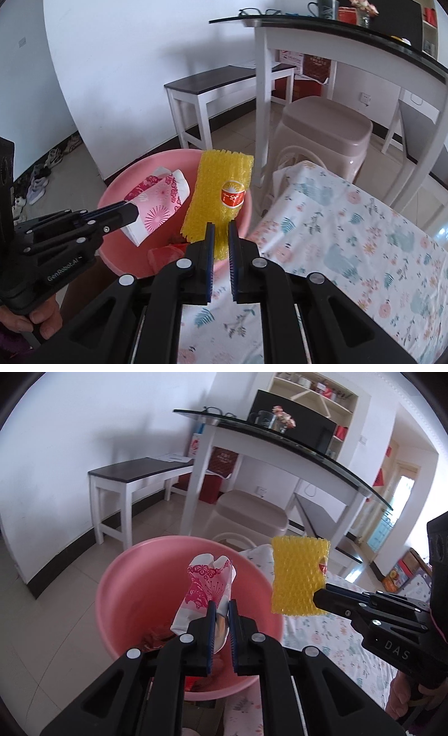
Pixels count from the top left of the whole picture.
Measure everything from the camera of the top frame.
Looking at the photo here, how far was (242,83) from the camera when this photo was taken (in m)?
0.873

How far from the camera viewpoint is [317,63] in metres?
1.158

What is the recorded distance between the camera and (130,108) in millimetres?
834

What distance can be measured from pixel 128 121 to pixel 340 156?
37.78 inches

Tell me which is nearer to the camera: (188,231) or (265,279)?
(265,279)

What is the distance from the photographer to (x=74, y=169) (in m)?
1.206

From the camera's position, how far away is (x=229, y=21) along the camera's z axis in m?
0.352

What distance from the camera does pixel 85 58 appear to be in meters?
0.521

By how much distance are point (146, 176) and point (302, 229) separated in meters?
0.266

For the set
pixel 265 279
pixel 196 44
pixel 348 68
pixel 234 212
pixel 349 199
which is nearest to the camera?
pixel 265 279

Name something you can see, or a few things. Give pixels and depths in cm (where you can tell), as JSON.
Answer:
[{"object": "round orange-red sticker", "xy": [233, 195], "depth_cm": 12.0}, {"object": "dark mug", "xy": [325, 7]}, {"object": "yellow foam-mesh fruit sleeve", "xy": [220, 187]}, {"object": "beige plastic stool", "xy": [325, 130], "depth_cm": 42.9}, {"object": "low dark-topped white bench", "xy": [220, 79], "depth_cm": 86.7}]

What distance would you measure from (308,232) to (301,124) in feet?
1.142

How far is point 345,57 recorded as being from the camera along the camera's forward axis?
328mm

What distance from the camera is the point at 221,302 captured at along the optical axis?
0.175 m

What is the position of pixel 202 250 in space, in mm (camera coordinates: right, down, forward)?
(-11, 35, 90)

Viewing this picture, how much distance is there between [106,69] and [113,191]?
0.748 metres

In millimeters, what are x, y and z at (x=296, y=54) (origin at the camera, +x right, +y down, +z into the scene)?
(622, -1075, 1236)
